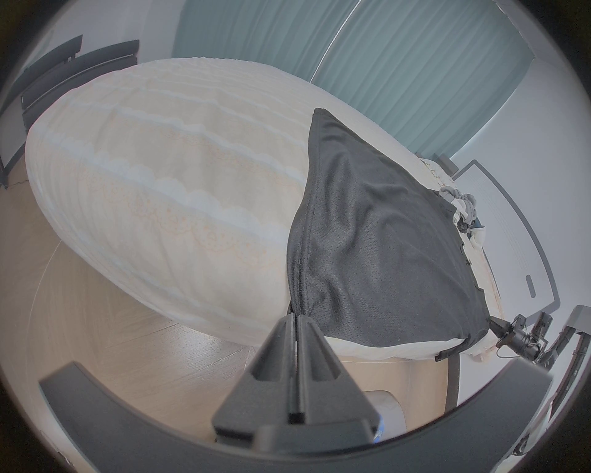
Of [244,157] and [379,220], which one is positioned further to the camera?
[379,220]

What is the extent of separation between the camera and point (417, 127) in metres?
1.195

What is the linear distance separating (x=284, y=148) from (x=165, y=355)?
530 mm

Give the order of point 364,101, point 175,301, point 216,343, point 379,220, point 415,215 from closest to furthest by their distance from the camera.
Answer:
point 175,301 < point 379,220 < point 415,215 < point 216,343 < point 364,101

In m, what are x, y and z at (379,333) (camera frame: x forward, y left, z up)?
(0.118, -0.074, -0.085)

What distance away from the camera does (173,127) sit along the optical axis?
4.56 inches

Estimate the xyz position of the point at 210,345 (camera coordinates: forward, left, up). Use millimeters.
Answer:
(348, 226, -289)

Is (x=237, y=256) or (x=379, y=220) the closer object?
(x=237, y=256)

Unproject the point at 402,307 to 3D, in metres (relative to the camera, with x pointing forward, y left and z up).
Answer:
(0.134, -0.107, -0.071)

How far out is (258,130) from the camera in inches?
6.82

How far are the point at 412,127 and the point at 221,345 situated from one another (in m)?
2.184

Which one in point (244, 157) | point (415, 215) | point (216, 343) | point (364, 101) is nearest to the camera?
point (244, 157)

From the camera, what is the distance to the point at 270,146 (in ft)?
0.540

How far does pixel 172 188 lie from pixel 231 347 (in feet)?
1.459

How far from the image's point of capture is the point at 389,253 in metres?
0.154

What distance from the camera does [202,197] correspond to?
0.328ft

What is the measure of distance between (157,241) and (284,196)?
100 mm

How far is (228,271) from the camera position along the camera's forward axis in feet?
0.310

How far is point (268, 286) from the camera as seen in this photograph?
10.1 centimetres

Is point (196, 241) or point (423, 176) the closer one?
point (196, 241)

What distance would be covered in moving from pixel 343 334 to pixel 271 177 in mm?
142

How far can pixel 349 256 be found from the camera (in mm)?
128

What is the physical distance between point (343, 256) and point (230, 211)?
0.300ft
